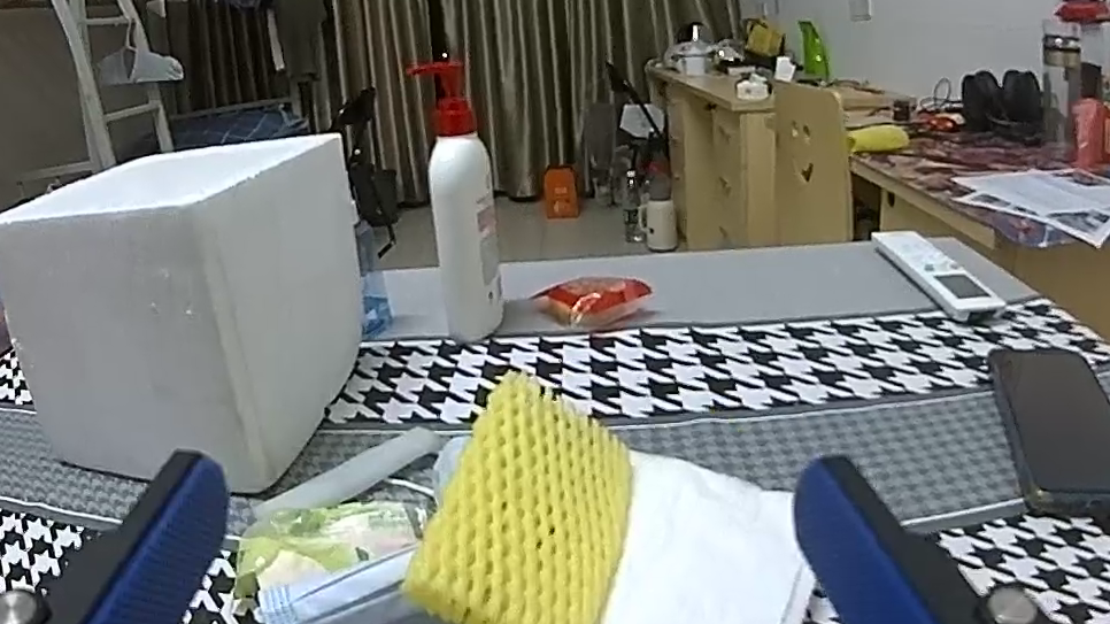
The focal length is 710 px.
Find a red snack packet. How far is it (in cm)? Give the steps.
Position in the image: (593, 299)
Edge pixels: (536, 303), (642, 303)
Size in the image = 642 - 536 = 106 px
Actual size ~ 8.3 cm
Depth = focal length * actual size / size in the image = 710 * 8.3 / 106 = 55.6 cm
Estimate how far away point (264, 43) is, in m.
3.83
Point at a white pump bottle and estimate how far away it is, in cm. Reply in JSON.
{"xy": [464, 224], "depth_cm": 48.2}
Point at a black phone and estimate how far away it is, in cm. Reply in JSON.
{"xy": [1068, 432], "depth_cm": 27.8}
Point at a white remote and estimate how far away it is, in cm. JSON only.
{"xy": [940, 277], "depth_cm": 48.2}
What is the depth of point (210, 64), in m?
3.91
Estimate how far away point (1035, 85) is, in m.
1.07
